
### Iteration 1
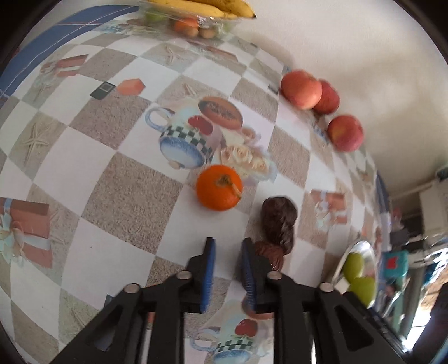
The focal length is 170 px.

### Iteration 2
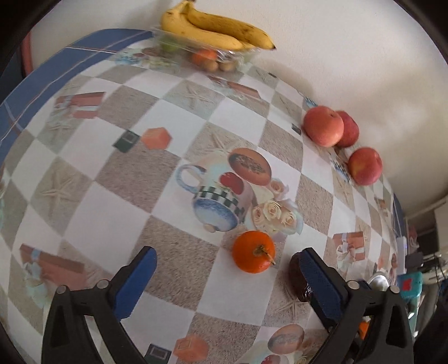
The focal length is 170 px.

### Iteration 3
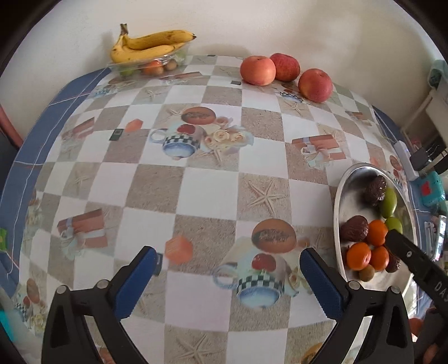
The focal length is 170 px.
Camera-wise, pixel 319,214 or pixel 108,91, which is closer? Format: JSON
{"answer": "pixel 319,214"}
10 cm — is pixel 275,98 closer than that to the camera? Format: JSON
{"answer": false}
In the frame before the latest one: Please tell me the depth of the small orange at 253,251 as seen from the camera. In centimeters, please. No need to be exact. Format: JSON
{"answer_cm": 13}
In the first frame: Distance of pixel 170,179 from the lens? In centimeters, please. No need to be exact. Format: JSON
{"answer_cm": 14}
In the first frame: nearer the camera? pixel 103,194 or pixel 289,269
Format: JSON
{"answer": "pixel 103,194"}
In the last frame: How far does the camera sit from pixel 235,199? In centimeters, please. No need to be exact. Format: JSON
{"answer_cm": 20}
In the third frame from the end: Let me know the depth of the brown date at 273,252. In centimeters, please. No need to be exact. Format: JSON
{"answer_cm": 13}
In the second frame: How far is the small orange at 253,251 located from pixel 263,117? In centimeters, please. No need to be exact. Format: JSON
{"answer_cm": 19}
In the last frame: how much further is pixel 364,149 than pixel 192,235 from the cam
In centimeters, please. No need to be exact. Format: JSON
{"answer_cm": 8}
